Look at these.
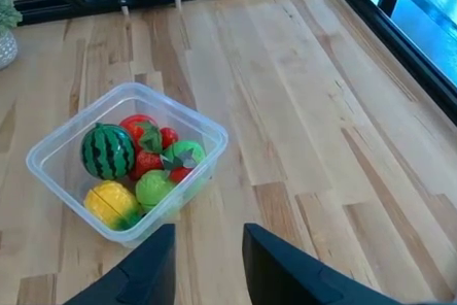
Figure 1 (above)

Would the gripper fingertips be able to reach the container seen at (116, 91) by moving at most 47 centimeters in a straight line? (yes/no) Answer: yes
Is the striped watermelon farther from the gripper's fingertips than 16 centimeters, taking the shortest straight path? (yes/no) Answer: yes
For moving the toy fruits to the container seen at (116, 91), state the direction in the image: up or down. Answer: up
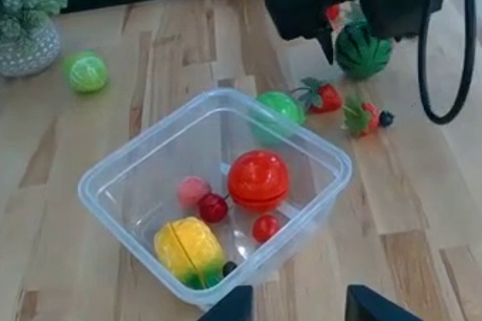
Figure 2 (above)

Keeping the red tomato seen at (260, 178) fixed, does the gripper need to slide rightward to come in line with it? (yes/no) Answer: no
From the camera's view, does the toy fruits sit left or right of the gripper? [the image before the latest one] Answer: left
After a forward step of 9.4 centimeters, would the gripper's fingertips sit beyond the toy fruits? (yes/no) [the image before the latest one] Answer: no
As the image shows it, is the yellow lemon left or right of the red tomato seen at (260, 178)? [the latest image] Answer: left
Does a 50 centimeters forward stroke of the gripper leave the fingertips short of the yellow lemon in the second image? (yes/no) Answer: no
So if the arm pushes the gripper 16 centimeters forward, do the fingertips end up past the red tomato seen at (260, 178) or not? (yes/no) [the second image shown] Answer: no
